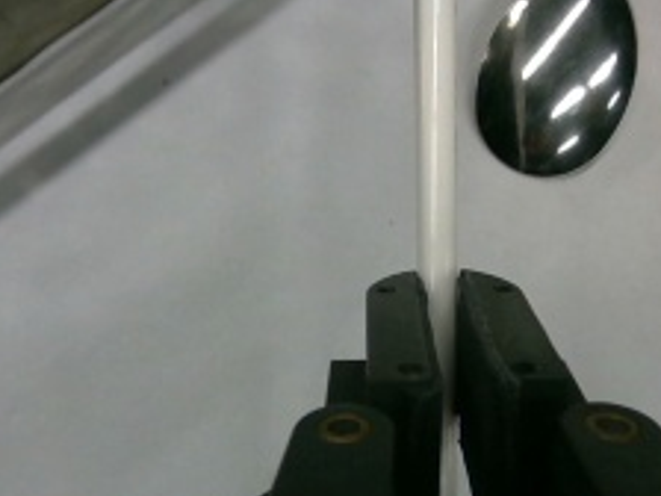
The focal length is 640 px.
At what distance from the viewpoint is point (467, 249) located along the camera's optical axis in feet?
0.508

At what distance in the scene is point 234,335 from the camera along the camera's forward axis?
0.151 m

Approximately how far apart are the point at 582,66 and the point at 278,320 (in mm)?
97

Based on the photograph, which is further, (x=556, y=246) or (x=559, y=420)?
(x=556, y=246)

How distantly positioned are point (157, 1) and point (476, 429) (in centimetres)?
13.2

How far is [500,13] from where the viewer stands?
165mm

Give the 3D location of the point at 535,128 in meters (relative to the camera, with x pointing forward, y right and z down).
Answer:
(0.157, 0.051, -0.030)

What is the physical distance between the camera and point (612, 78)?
6.15 inches

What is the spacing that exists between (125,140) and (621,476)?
0.440ft

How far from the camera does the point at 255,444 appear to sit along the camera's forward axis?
14.6 cm

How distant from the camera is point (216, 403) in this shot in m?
0.148

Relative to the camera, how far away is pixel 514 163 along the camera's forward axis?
0.157m

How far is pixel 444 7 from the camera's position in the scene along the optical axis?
0.296 feet

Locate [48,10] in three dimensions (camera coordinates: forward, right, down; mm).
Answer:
(146, -61, -51)

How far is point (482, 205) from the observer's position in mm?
157

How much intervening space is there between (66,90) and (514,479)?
0.451 feet

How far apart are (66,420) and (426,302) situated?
0.098 metres

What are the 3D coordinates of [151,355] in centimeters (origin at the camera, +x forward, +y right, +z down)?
(14.9, -4.1, 2.5)

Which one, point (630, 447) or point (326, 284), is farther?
point (326, 284)

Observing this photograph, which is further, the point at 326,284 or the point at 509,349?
the point at 326,284

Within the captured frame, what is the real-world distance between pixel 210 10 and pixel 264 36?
1.4cm
